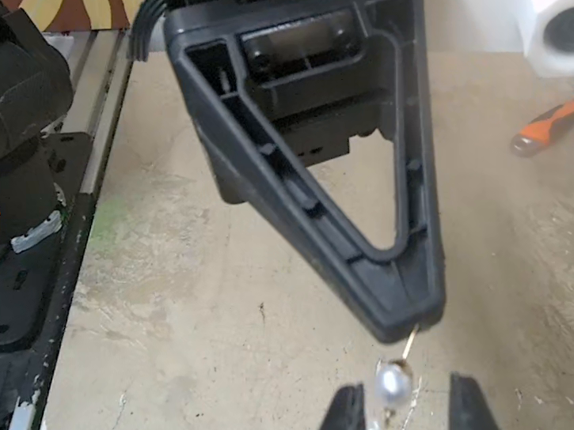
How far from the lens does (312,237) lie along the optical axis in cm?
11.9

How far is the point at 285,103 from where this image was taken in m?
0.139

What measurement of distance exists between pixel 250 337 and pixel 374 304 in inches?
10.76

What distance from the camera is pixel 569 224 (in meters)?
0.424

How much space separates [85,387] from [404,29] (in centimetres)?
30.2

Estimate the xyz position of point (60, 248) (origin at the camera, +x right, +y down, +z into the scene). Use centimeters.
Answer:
(-15.5, 1.7, 43.7)

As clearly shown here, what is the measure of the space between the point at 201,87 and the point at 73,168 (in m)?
0.388

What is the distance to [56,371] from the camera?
0.375 meters

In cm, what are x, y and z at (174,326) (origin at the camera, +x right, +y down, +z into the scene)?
(-6.7, 6.4, 38.7)

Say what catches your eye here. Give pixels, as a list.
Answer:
- dangling earring [391,382]

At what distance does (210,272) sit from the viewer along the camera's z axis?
41.6 cm

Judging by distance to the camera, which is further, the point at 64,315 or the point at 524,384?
the point at 64,315

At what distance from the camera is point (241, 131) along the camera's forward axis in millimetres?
125

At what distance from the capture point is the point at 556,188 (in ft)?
1.491

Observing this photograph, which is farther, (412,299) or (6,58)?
(6,58)

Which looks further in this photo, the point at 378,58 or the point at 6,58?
the point at 6,58

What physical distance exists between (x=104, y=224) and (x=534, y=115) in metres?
0.420

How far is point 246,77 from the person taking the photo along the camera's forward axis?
5.07 inches
